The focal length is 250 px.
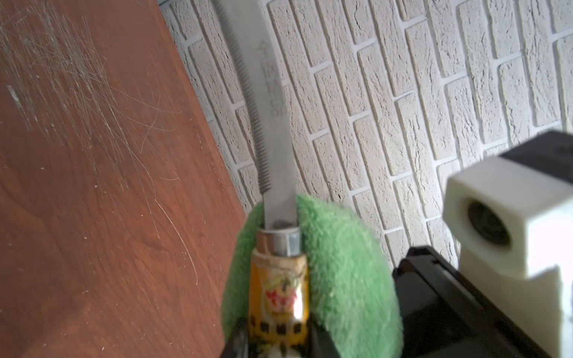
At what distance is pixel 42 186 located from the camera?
182 millimetres

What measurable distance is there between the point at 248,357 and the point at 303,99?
19.62 inches

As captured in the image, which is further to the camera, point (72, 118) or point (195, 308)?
point (195, 308)

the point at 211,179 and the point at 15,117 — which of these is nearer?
the point at 15,117

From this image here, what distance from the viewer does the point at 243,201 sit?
0.595 m

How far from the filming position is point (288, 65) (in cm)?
51.8

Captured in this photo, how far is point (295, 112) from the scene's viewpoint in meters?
0.539

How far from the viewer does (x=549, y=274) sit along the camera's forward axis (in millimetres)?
81

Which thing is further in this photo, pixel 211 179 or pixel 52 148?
pixel 211 179

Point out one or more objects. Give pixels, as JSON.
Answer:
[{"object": "rag", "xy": [346, 280]}, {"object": "blade", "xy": [268, 107]}, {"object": "metal collar", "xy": [280, 239]}]

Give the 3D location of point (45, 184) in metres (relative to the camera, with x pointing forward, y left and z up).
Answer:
(0.184, 0.182, -0.004)

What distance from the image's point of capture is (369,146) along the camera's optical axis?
54.3cm

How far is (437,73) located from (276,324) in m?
0.565

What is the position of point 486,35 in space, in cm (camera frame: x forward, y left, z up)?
(47.3, -36.7, 24.8)

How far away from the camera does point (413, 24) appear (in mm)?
478

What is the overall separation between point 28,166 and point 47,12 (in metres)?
0.156

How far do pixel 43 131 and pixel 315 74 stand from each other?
439mm

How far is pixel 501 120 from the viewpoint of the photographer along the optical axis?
19.96 inches
